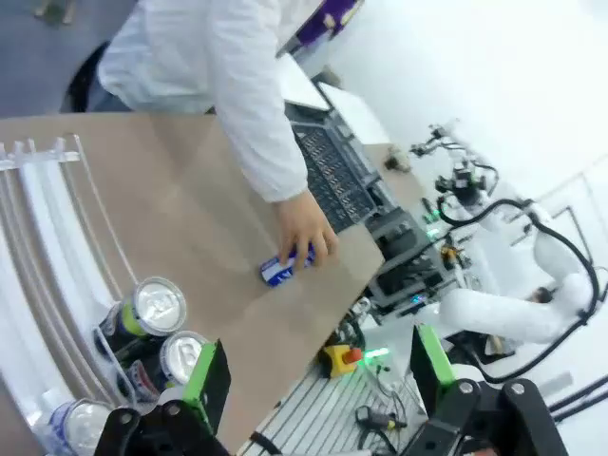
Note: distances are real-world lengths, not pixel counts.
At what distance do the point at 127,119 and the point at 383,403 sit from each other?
1028mm

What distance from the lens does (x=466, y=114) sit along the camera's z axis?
3.38 m

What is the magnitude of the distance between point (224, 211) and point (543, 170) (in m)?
3.70

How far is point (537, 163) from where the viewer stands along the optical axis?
309.9cm

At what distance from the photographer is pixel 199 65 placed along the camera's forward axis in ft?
1.96

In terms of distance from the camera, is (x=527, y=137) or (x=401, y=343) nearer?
(x=401, y=343)

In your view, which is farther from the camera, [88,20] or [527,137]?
[527,137]

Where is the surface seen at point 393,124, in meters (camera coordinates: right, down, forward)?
(1.042, -1.277, 3.833)

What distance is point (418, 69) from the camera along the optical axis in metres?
3.51

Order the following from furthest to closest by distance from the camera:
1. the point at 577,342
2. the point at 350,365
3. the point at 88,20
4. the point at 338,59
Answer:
the point at 338,59 > the point at 577,342 > the point at 88,20 > the point at 350,365

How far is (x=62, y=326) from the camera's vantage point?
326 millimetres

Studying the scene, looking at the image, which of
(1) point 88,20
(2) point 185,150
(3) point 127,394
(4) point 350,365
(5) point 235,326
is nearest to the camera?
(3) point 127,394

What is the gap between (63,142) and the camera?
41.1 cm

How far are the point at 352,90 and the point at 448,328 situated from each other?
3.69 meters

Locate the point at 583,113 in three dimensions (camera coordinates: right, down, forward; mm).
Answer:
(2982, -1286, 2663)

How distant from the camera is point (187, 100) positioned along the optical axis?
0.70 m

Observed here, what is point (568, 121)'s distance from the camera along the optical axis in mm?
2787

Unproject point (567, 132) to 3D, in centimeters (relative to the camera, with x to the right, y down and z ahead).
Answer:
(281.2, -108.4, 282.5)

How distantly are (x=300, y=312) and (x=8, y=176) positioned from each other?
58.0 cm

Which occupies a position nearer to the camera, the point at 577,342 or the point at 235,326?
the point at 235,326

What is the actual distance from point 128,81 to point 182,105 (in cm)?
14.1

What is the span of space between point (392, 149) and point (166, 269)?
2.65 m

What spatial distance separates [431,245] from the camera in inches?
93.79
